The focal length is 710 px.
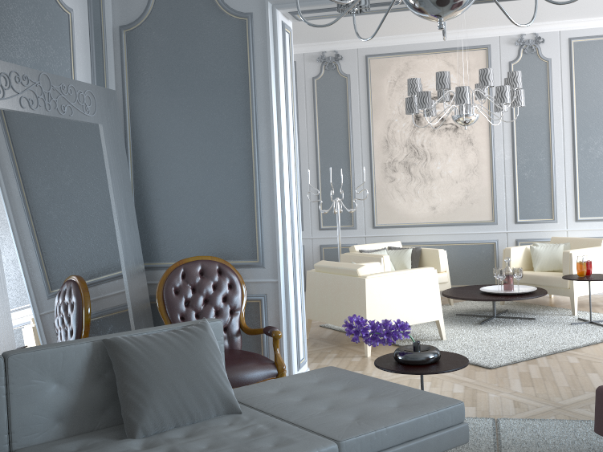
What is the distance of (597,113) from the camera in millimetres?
6960

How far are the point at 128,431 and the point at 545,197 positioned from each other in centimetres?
572

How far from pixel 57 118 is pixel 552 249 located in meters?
4.74

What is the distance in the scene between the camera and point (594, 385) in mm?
3963

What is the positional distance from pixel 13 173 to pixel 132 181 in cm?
112

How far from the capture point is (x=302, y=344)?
4263mm

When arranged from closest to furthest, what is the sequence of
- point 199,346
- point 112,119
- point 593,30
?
point 199,346 < point 112,119 < point 593,30

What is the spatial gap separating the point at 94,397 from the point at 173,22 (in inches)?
94.5

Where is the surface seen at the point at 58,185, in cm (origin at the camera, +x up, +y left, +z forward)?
(19, 117, 346)

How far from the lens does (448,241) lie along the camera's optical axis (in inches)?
291

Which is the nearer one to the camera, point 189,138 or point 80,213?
point 80,213

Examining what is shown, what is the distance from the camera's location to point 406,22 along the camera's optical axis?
6.74m

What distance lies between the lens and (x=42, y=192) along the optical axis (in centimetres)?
333

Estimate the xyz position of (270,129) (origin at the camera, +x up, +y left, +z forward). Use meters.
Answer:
(0.54, 0.18, 4.02)

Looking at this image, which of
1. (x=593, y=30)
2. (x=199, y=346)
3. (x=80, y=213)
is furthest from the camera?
(x=593, y=30)

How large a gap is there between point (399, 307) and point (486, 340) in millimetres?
720

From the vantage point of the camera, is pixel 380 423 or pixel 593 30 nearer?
pixel 380 423

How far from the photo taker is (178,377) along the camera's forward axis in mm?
2483

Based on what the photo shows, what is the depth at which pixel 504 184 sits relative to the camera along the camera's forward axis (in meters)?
7.22

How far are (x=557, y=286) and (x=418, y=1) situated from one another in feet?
15.1

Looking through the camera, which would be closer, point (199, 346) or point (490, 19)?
point (199, 346)

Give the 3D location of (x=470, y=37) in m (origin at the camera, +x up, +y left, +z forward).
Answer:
(1.94, -1.73, 7.21)

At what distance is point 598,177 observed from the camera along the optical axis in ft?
22.9
